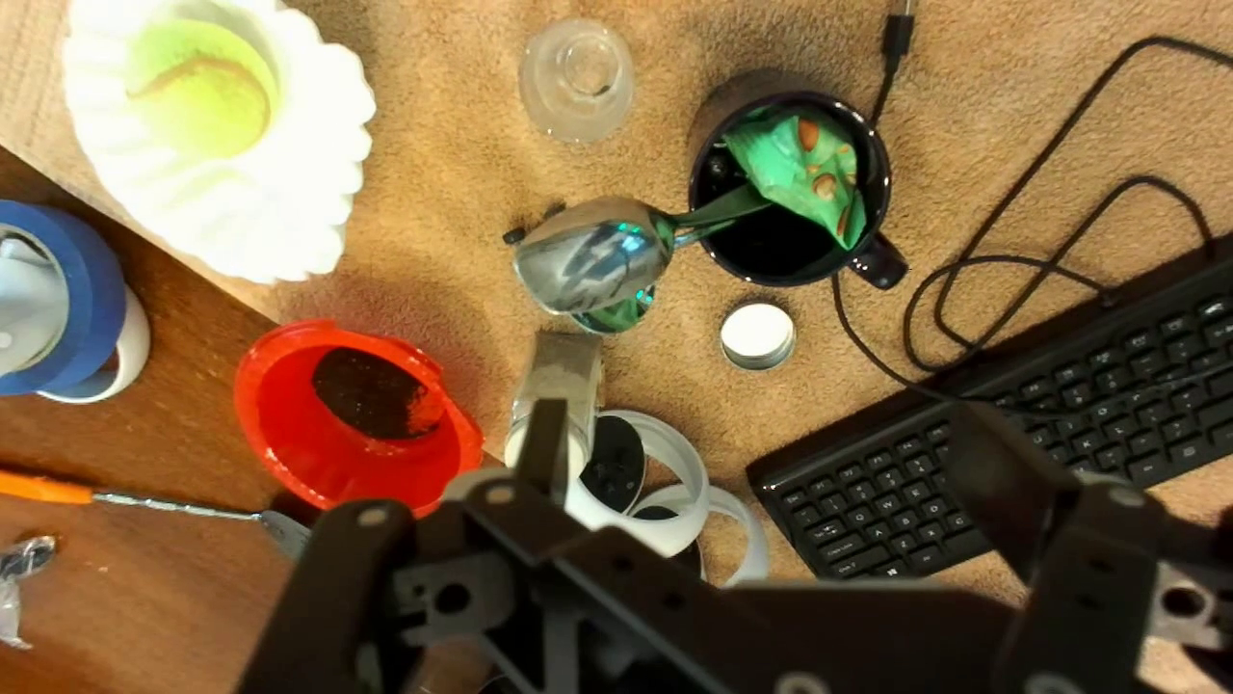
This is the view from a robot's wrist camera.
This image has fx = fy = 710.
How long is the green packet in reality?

62 millimeters.

